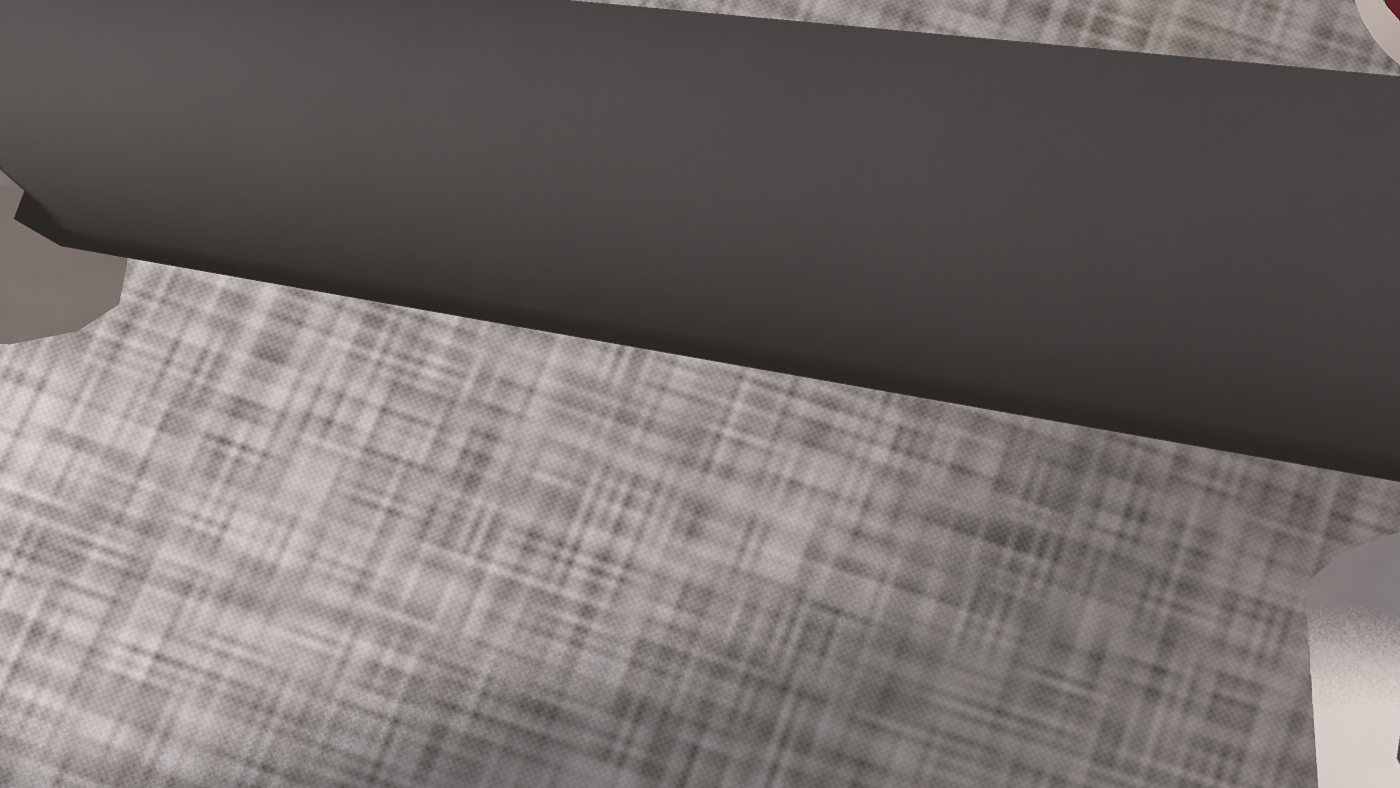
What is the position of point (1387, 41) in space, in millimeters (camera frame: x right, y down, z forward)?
(171, -88, 755)

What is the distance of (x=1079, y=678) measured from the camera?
685 millimetres

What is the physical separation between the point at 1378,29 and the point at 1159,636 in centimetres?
17.2

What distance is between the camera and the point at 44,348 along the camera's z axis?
2.344ft

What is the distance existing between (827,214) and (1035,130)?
3.2 centimetres

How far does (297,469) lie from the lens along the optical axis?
2.305 feet

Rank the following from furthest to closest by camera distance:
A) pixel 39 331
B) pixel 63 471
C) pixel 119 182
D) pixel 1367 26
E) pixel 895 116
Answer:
1. pixel 1367 26
2. pixel 63 471
3. pixel 39 331
4. pixel 119 182
5. pixel 895 116

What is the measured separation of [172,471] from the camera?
27.63 inches

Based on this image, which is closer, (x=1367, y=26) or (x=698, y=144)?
(x=698, y=144)

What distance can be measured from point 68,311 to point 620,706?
181mm

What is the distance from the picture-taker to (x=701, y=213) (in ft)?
1.378

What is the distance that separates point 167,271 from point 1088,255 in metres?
0.384

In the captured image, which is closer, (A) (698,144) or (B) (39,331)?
(A) (698,144)

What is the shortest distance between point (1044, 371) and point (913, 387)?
0.092 ft

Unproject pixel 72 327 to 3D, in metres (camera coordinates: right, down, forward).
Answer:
(-0.115, -0.012, 0.558)

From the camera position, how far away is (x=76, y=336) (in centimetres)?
71.6

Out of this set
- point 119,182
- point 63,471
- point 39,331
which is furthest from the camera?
point 63,471

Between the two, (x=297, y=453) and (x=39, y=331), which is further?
(x=297, y=453)

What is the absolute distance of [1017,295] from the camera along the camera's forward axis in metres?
0.392

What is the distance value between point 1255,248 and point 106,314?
406mm

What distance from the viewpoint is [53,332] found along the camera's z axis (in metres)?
0.560

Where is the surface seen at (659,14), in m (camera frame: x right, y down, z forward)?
(-0.006, -0.056, 0.445)

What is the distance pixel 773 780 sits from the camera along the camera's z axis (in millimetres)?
673
